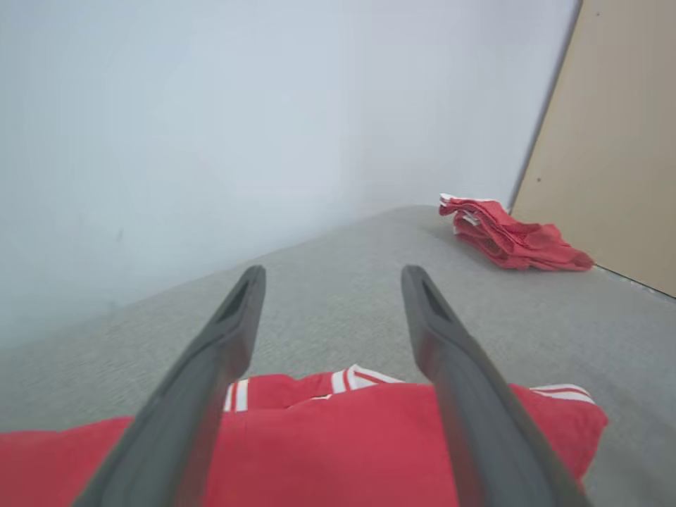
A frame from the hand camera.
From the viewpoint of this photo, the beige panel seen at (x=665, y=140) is 94 centimetres away.
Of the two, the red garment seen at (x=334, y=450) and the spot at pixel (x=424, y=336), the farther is the red garment seen at (x=334, y=450).
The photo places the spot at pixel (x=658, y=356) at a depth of 35 centimetres.
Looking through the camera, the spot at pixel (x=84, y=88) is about 35 centimetres away.
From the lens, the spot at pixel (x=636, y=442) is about 26 centimetres away.
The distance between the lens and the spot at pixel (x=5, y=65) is 30 centimetres.
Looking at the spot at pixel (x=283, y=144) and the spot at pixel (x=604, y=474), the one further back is the spot at pixel (x=283, y=144).
